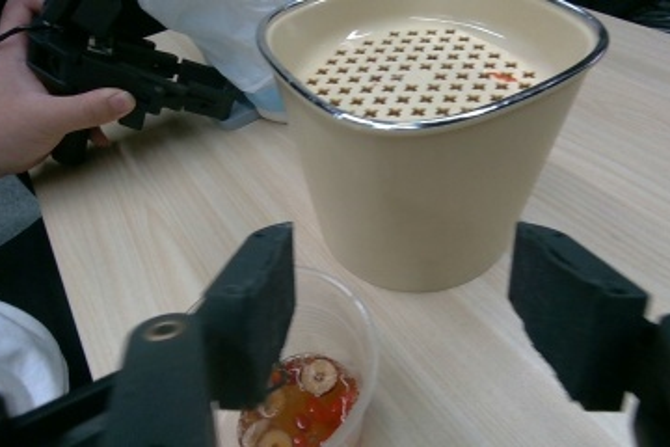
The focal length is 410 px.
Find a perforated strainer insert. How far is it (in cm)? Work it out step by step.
Location: (414, 73)
Edge pixels: (309, 73), (540, 73)
Size in the image = 540 - 309 = 231 px
Real size: about 12.1 cm
Distance = focal length * real size / size in the image = 410 * 12.1 / 231 = 21.5 cm
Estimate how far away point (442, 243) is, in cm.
20.7
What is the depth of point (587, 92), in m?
0.372
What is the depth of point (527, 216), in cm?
27.8
